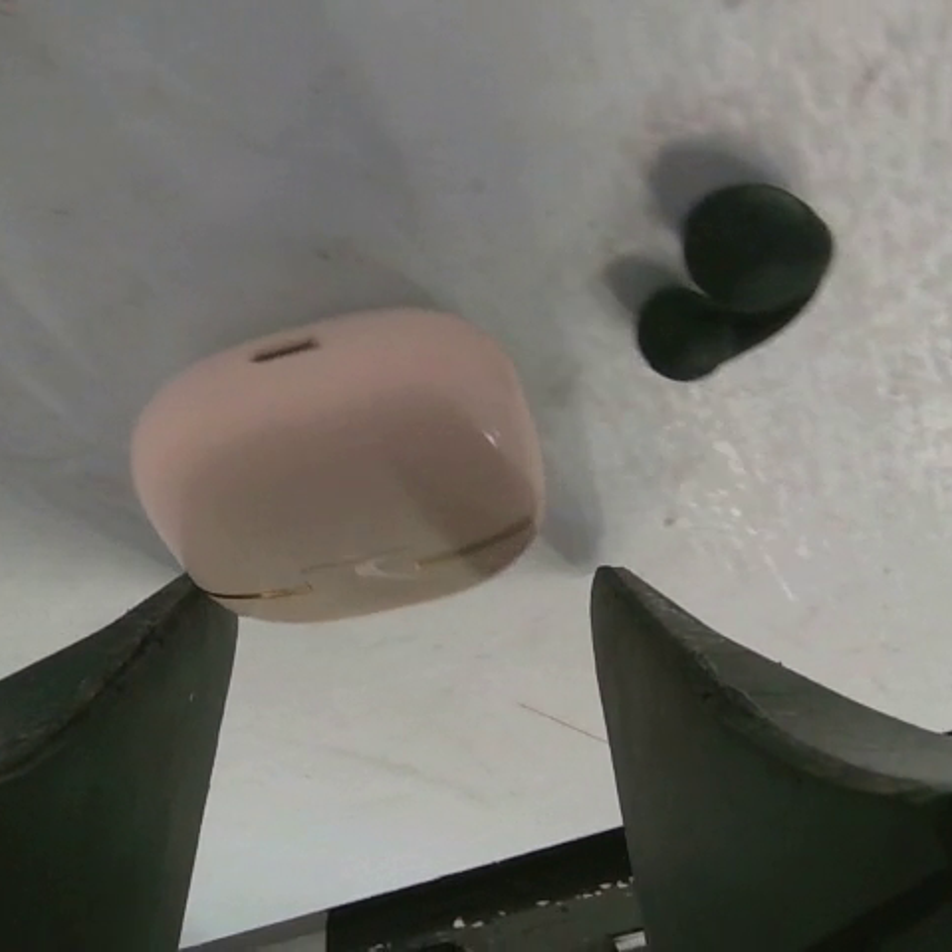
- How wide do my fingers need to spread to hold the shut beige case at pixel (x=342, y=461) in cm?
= 5.2
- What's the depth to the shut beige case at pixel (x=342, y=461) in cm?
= 10.5
